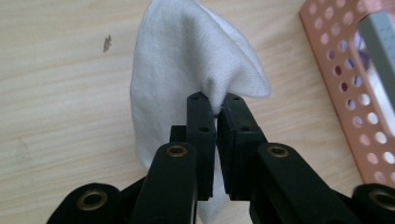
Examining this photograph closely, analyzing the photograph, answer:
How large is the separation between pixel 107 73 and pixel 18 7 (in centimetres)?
9.9

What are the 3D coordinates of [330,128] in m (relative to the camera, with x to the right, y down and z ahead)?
(0.119, 0.015, 0.224)

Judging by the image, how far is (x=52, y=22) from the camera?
0.22m

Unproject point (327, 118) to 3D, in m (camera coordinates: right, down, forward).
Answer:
(0.116, 0.006, 0.226)

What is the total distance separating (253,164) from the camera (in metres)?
0.08

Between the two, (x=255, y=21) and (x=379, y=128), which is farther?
(x=255, y=21)

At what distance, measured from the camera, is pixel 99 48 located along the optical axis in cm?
21.8

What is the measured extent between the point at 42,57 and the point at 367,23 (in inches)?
9.58

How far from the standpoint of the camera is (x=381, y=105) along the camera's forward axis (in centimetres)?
17.9

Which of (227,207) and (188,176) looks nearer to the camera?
(188,176)

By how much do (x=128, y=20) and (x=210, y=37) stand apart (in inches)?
5.55

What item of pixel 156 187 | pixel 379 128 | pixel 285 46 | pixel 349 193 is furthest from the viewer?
pixel 285 46

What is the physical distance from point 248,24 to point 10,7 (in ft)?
0.69

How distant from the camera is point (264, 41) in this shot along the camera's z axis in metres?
0.24

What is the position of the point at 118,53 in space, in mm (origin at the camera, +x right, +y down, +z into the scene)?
(-68, -51, 219)

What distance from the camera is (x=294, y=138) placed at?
0.718 feet

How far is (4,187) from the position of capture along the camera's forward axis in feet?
0.61

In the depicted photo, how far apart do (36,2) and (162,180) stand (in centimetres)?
23.7

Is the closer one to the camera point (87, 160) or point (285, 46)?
point (87, 160)

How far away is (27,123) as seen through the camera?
0.20 m

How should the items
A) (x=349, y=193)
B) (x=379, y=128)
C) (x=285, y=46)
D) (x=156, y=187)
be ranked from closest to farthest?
1. (x=156, y=187)
2. (x=379, y=128)
3. (x=349, y=193)
4. (x=285, y=46)

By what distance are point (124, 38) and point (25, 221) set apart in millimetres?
163

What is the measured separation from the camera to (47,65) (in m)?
0.21
